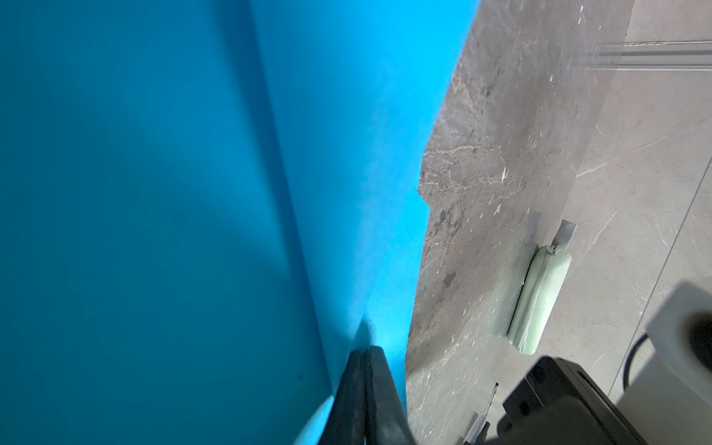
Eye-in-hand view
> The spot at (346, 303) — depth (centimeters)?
7.8 centimeters
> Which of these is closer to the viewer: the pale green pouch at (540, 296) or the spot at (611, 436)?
the spot at (611, 436)
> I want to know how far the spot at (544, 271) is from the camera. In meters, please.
0.387 meters
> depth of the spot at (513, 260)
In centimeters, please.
28.2 centimeters
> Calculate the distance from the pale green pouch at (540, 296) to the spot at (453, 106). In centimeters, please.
41.7 centimeters
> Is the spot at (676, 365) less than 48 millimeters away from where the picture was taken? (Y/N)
N
